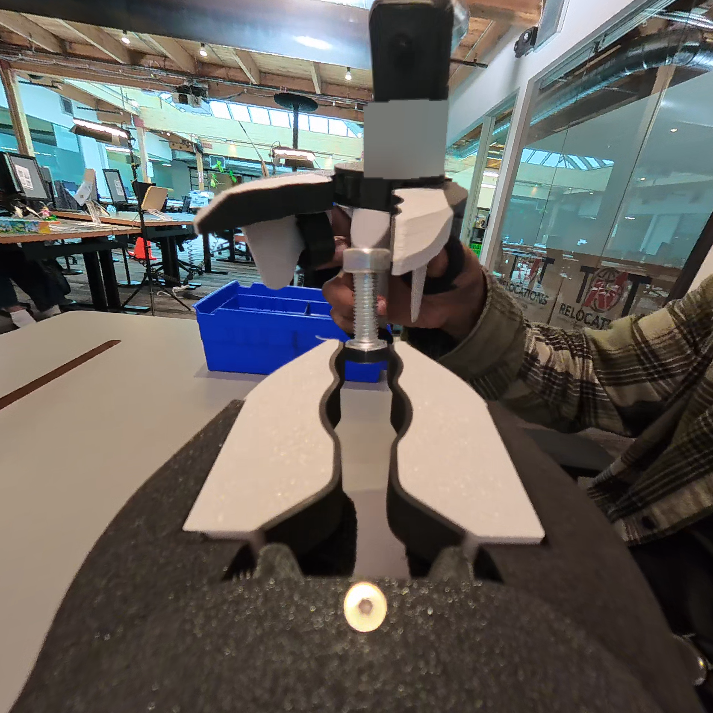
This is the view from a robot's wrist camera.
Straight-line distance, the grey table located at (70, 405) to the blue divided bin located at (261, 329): 0.238 meters.
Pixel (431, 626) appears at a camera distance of 0.046 meters.
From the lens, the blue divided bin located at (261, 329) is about 0.503 meters away.
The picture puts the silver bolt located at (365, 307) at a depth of 0.131 meters.
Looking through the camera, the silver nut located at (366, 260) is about 0.125 meters away.
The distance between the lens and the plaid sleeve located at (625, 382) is 0.362 meters.
